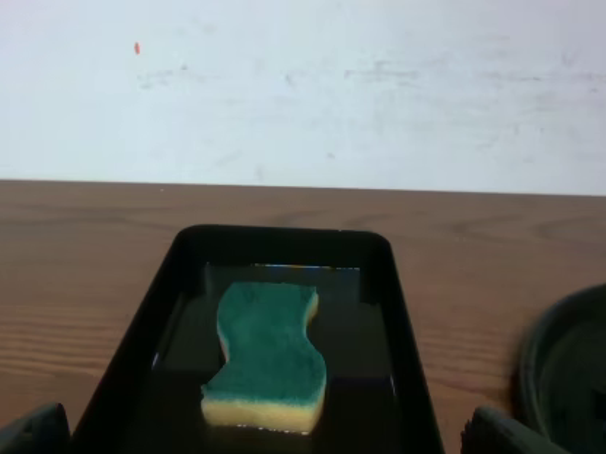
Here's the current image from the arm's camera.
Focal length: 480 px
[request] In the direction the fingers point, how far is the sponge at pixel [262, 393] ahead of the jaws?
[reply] 0.143 metres.
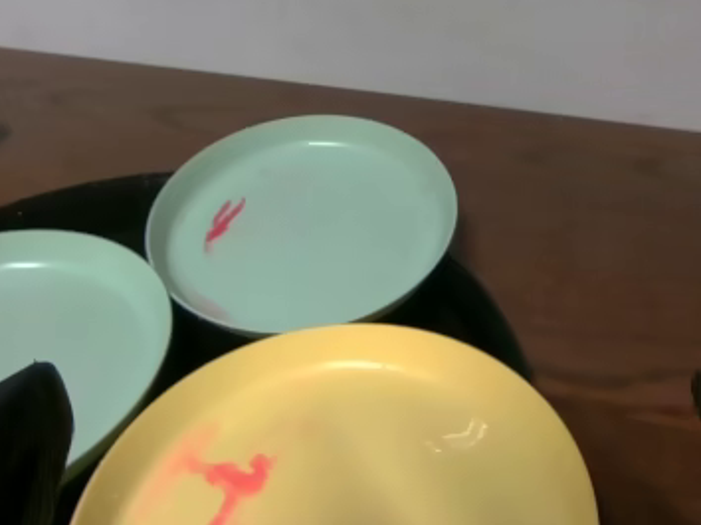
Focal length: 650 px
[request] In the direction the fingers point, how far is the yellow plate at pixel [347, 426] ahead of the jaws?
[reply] 0.131 metres.
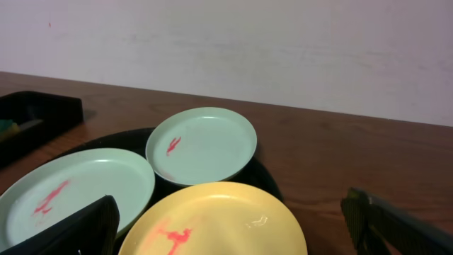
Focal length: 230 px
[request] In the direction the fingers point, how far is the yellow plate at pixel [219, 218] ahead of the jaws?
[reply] 0.131 metres.
